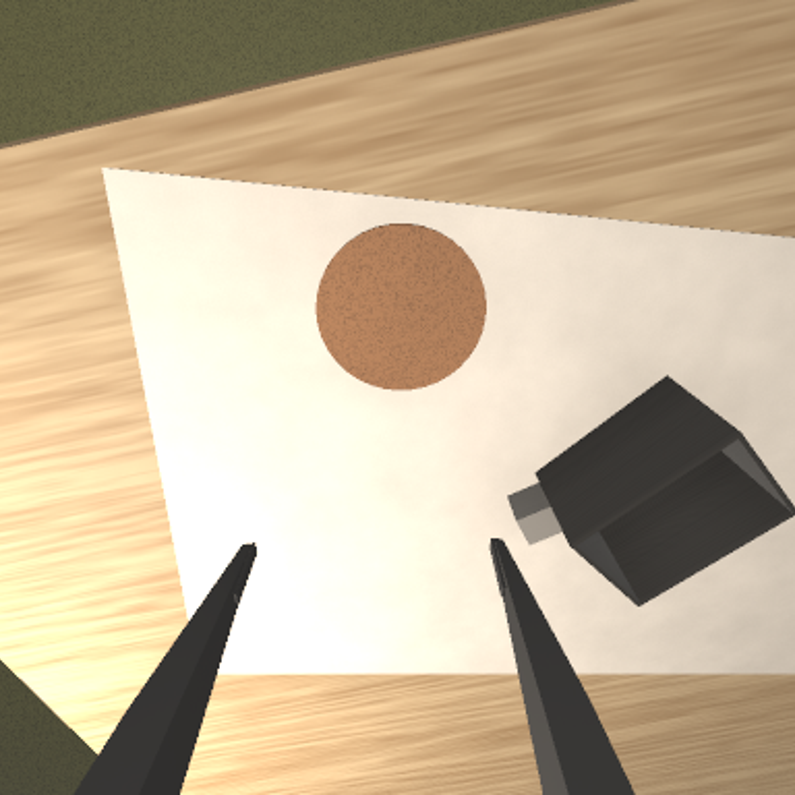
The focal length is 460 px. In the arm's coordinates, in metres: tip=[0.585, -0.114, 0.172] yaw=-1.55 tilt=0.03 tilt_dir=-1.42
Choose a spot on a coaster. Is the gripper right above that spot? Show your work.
Coaster: at (400, 307)
Going straight down, the gripper lands at: (377, 394)
Error right in the picture: about 0.013 m
Error up in the picture: about 0.051 m
Picture right, in the arm's axes = (cos(yaw), sin(yaw)) = (cos(-1.55), sin(-1.55)) = (0.021, -1.000)
Picture up, in the arm's axes = (-sin(yaw), cos(yaw)) = (1.000, 0.021)
Move = error right * picture right + error up * picture up = 0.013 * (0.021, -1.000) + 0.051 * (1.000, 0.021) = (0.051, -0.012) m
New position = tip + move = (0.585, -0.114) + (0.051, -0.012) = (0.636, -0.126) m
Length of the move = sqrt(0.051^2 + (-0.012)^2) = 0.052 m
Lined up (within 0.02 m)? 0.052 >= 0.02, so no
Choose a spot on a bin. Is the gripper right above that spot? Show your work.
Bin: at (673, 516)
Going straight down, the gripper lands at: (377, 394)
Error right in the picture: about 0.176 m
Error up in the picture: about -0.075 m
Picture right, in the arm's axes = (cos(yaw), sin(yaw)) = (cos(-1.55), sin(-1.55)) = (0.021, -1.000)
Picture up, in the arm's axes = (-sin(yaw), cos(yaw)) = (1.000, 0.021)
Move = error right * picture right + error up * picture up = 0.176 * (0.021, -1.000) + (-0.075) * (1.000, 0.021) = (-0.071, -0.178) m
New position = tip + move = (0.585, -0.114) + (-0.071, -0.178) = (0.514, -0.292) m
Length of the move = sqrt((-0.071)^2 + (-0.178)^2) = 0.192 m
Lined up (within 0.02 m)? 0.192 >= 0.02, so no
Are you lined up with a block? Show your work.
Block: at (535, 514)
Going straight down, the gripper lands at: (377, 394)
Error right in the picture: about 0.092 m
Error up in the picture: about -0.072 m
Picture right, in the arm's axes = (cos(yaw), sin(yaw)) = (cos(-1.55), sin(-1.55)) = (0.021, -1.000)
Picture up, in the arm's axes = (-sin(yaw), cos(yaw)) = (1.000, 0.021)
Move = error right * picture right + error up * picture up = 0.092 * (0.021, -1.000) + (-0.072) * (1.000, 0.021) = (-0.070, -0.094) m
New position = tip + move = (0.585, -0.114) + (-0.070, -0.094) = (0.515, -0.208) m
Length of the move = sqrt((-0.070)^2 + (-0.094)^2) = 0.117 m
Lined up (within 0.02 m)? 0.117 >= 0.02, so no
